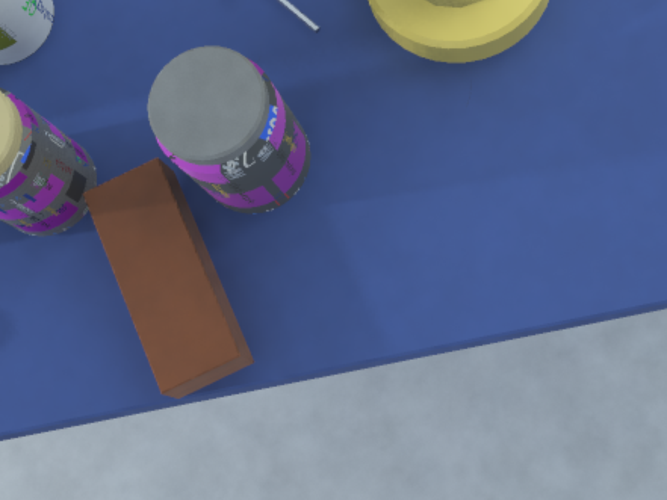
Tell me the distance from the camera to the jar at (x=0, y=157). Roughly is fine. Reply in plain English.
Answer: The estimated depth of the jar at (x=0, y=157) from the camera is 726 mm.
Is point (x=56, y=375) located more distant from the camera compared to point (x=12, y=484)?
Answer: No.
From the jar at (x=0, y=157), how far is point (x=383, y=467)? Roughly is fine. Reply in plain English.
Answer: distance from the jar at (x=0, y=157) to point (x=383, y=467) is roughly 884 mm
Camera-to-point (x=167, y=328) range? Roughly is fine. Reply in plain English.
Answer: The picture puts point (x=167, y=328) at a depth of 786 mm.
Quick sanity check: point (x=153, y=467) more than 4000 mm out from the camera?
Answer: No.
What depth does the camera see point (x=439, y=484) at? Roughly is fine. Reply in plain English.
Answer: From the lens, point (x=439, y=484) is about 1485 mm away.
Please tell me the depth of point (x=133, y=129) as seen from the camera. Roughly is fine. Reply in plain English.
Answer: The distance between the lens and point (x=133, y=129) is 862 mm.
